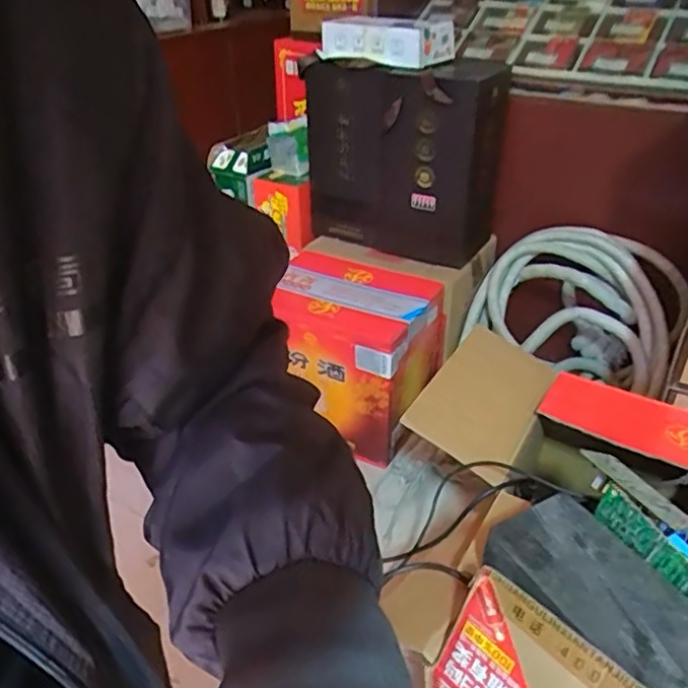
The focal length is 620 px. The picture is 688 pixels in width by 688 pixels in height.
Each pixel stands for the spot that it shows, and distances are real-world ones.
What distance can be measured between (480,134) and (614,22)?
0.280 m

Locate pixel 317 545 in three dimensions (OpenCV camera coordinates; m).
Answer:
(-0.010, 0.078, 0.240)

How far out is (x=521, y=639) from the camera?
524 millimetres

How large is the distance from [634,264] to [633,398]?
36.5 centimetres

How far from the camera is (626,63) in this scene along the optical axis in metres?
1.009

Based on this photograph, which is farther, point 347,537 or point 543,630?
point 543,630

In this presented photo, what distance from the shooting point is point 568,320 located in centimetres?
124.8

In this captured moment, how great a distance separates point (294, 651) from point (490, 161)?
3.432ft

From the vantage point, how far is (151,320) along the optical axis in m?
0.259

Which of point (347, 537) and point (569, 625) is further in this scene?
point (569, 625)

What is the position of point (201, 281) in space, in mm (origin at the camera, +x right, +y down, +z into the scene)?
(-63, -28, 273)

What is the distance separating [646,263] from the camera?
1190 millimetres

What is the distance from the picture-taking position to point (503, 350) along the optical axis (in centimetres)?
95.2

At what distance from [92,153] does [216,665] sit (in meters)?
0.204

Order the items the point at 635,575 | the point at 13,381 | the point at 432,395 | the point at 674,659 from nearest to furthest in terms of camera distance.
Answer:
the point at 13,381 < the point at 674,659 < the point at 635,575 < the point at 432,395

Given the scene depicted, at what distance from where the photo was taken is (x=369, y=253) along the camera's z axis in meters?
1.290

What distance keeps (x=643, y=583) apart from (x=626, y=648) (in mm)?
69

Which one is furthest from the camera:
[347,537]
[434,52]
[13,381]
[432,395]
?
[434,52]

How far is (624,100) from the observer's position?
1.054 m

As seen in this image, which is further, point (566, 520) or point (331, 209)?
point (331, 209)

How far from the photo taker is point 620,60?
3.359ft

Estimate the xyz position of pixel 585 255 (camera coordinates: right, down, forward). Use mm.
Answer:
(474, -174, 1210)

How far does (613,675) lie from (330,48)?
3.521ft
